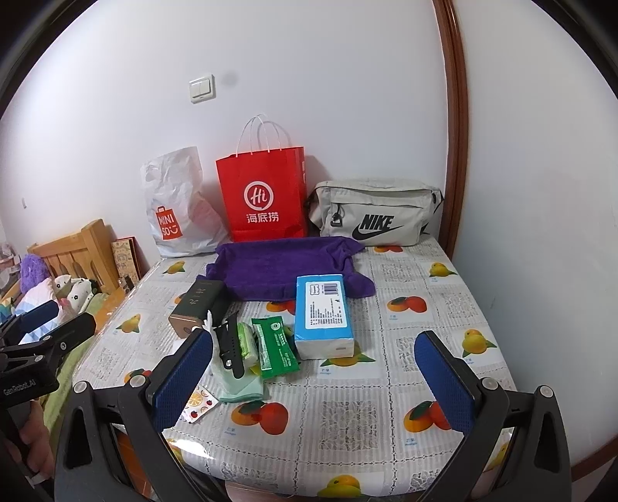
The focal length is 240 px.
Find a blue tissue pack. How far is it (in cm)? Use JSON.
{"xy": [323, 315], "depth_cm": 37.6}
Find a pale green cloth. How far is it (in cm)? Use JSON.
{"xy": [241, 386], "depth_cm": 31.9}
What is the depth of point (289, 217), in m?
0.66
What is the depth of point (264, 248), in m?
0.66
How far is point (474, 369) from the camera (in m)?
0.30
